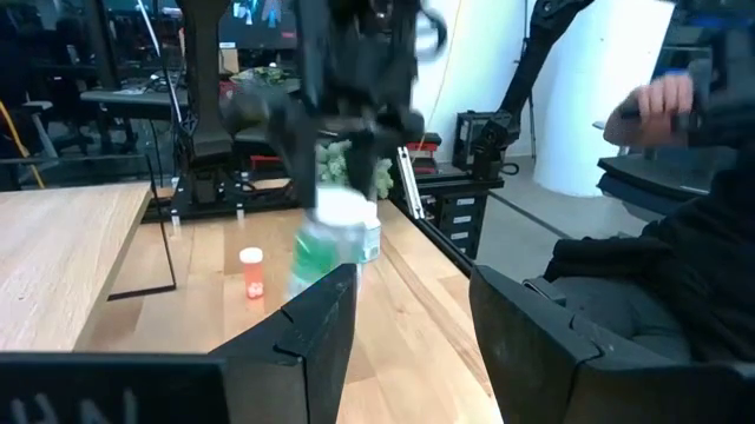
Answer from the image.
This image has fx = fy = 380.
Q: The small orange bottle seen at (250, 254) lands on which side, left or right, if the image is flipped top-to-bottom?
A: Left.
Q: Would telling the robot to swing its gripper rightward in the camera frame send it away from it or toward it, with respect to the white cap seen at (342, 201)?
A: Away from it.
Q: Would the centre of the photo get closer to the small orange bottle seen at (250, 254) if the small orange bottle seen at (250, 254) were nudged slightly rightward?
A: Yes.
